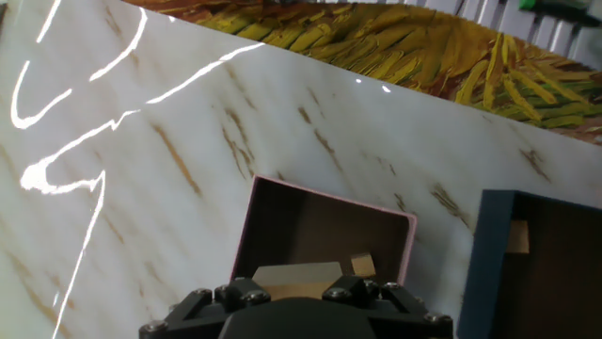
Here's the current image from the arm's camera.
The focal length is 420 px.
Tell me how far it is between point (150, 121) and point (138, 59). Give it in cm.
6.8 centimeters

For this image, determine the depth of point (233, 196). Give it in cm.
44.2 centimeters

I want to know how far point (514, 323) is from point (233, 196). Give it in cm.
30.7 centimeters

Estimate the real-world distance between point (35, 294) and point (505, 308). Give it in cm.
48.1 centimeters

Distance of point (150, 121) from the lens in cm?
45.0 centimeters

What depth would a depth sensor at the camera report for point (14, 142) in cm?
45.5 centimeters

